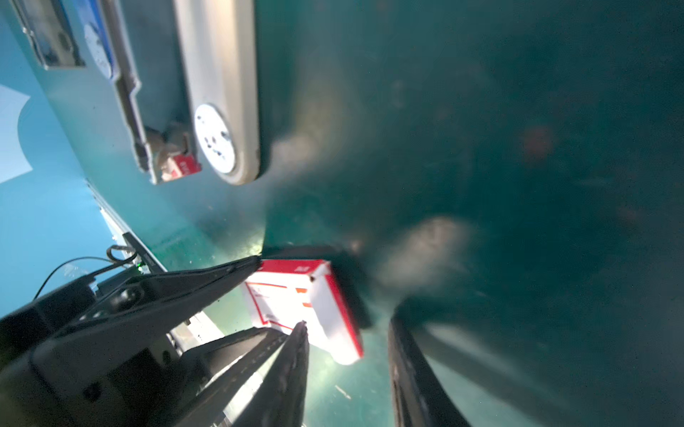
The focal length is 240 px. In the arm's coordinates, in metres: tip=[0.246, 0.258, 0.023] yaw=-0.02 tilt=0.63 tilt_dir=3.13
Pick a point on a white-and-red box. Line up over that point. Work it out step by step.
White-and-red box: pixel (290, 291)
Spot straight below the gripper: (345, 327)
Offset right in the picture ≈ -0.025 m
Offset up in the picture ≈ 0.007 m
Picture right, in the arm's axes = (cos(yaw), sin(yaw)) = (cos(-0.02), sin(-0.02)) = (1.000, -0.020)
Picture up, in the arm's axes = (-sin(yaw), cos(yaw)) = (0.020, 1.000)
Move = offset right × picture right + offset up × picture up = -0.025 × (1.000, -0.020) + 0.007 × (0.020, 1.000) = (-0.025, 0.007) m
Target = tip + move = (0.246, 0.258) + (-0.025, 0.007) = (0.221, 0.265) m
Length of the move = √((-0.025)² + 0.007²) = 0.026 m
Already lined up (within 0.02 m)? 0.026 ≥ 0.02, so no
